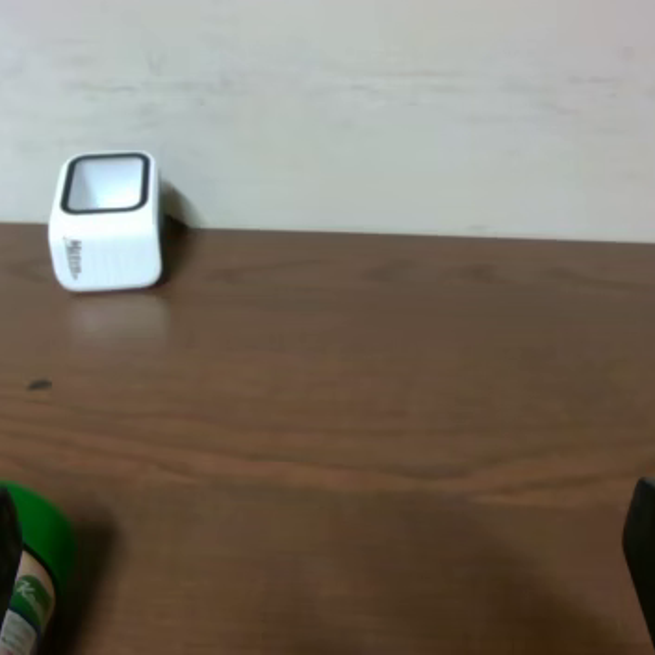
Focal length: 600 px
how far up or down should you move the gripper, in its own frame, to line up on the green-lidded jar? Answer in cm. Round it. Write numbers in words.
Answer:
eleven centimetres down
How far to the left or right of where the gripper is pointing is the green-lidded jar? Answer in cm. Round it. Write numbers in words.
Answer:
eleven centimetres left
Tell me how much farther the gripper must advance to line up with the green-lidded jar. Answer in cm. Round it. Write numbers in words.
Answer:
eleven centimetres
